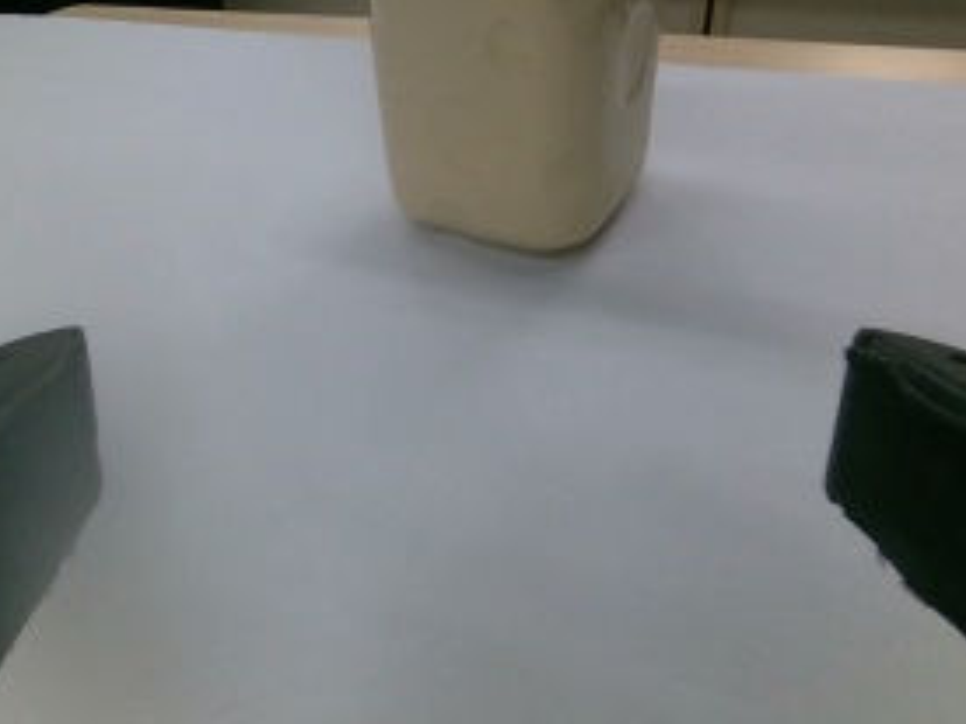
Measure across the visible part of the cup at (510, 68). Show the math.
Actual size ≈ 9.5 cm
Edges: (376, 68), (656, 68)
Size in pixels = 656 - 376 = 280 px
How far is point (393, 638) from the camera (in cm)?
16.4
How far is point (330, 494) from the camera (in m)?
0.20
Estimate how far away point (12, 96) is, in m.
0.47
